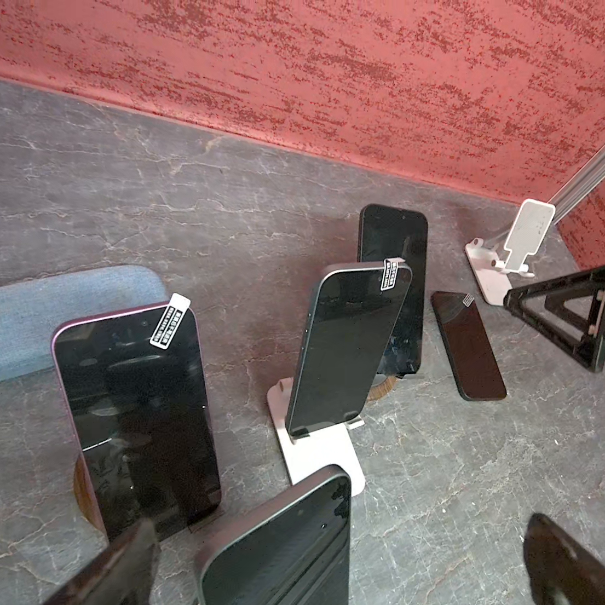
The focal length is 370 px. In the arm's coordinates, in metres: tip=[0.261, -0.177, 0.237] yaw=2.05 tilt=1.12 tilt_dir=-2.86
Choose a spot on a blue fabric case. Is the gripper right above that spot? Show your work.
Blue fabric case: pixel (29, 324)
Where the gripper would land: (270, 564)
Gap right in the picture ≈ -0.169 m
Gap up in the picture ≈ 0.148 m
Picture right, in the arm's axes = (cos(yaw), sin(yaw)) = (cos(2.05), sin(2.05)) = (-0.461, 0.887)
Picture up, in the arm's axes = (-sin(yaw), cos(yaw)) = (-0.887, -0.461)
Move = gap right · picture right + gap up · picture up = -0.169 · (-0.461, 0.887) + 0.148 · (-0.887, -0.461) = (-0.053, -0.218) m
New position = tip + move = (0.261, -0.177) + (-0.053, -0.218) = (0.208, -0.395) m
Distance to move = √((-0.053)² + (-0.218)²) = 0.224 m
Lined up (within 0.02 m)? 0.224 ≥ 0.02, so no
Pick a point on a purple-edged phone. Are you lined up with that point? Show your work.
Purple-edged phone: pixel (137, 409)
Where the gripper would land: (270, 564)
Gap right in the picture ≈ -0.071 m
Gap up in the picture ≈ 0.074 m
Picture right, in the arm's axes = (cos(yaw), sin(yaw)) = (cos(2.05), sin(2.05)) = (-0.461, 0.887)
Picture up, in the arm's axes = (-sin(yaw), cos(yaw)) = (-0.887, -0.461)
Move = gap right · picture right + gap up · picture up = -0.071 · (-0.461, 0.887) + 0.074 · (-0.887, -0.461) = (-0.033, -0.097) m
New position = tip + move = (0.261, -0.177) + (-0.033, -0.097) = (0.228, -0.274) m
Distance to move = √((-0.033)² + (-0.097)²) = 0.102 m
Lined up (within 0.02 m)? 0.102 ≥ 0.02, so no
